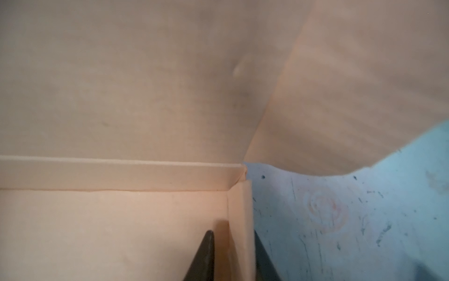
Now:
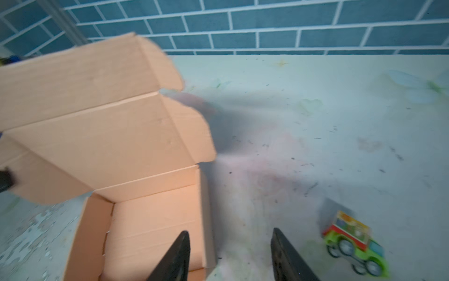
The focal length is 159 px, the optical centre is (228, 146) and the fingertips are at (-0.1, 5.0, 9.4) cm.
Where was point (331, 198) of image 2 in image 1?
[411, 255]
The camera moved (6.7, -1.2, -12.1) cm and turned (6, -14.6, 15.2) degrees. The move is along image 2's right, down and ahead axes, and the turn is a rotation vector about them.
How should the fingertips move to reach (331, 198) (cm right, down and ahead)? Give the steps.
Same point in image 1: (411, 255)
Lens distortion: small
Without the rotation = (411, 255) rotated by (-6, 14.6, -15.2) degrees = (627, 256)
Parallax in x = 627 − 331 = 296 px
Pixels from centre = 627 − 228 = 399 px
Depth = (focal length × move right − pixels from centre × move ahead) / parallax = (159 × 6.7 − 399 × (-12.1)) / 296 = (1065.3 − (-4827.9)) / 296 = 5893.2 / 296 = 19.9 cm
Right of the camera ≈ 13.0 cm
Down from the camera ≈ 6.0 cm
From the fingertips = (right, down, depth) − fingertips = (13.0, 6.0, 19.9) − (-0.1, 5.0, 9.4) = (13.1, 1.0, 10.5) cm
If I closed now, would that point be between the fingertips? no
